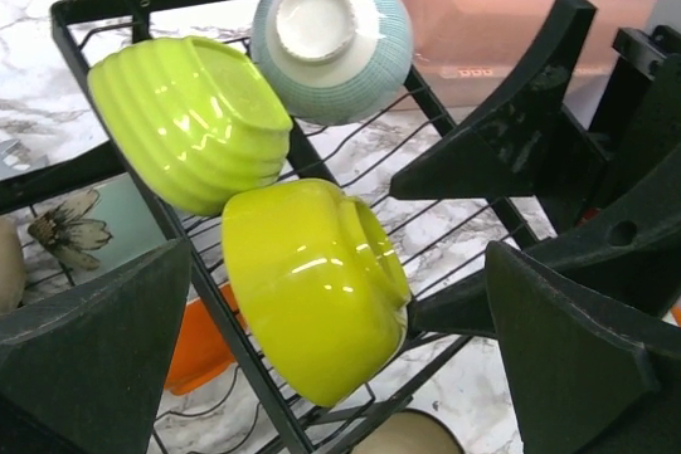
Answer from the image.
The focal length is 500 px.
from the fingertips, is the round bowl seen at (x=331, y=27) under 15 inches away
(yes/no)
Yes

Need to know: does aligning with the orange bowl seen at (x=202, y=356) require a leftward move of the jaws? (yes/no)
Yes

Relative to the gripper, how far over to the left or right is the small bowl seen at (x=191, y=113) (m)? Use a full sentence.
For the fingers to line up with the small bowl seen at (x=191, y=113), the hand should shift 0.069 meters left.

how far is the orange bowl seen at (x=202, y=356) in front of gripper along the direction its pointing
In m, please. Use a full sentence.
Ignoring sideways offset, the orange bowl seen at (x=202, y=356) is ahead of the fingertips along the tool axis by 0.050 meters.

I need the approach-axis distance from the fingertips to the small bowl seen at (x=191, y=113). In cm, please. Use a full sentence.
The gripper's remaining advance to be level with the small bowl seen at (x=191, y=113) is 8.9 centimeters.

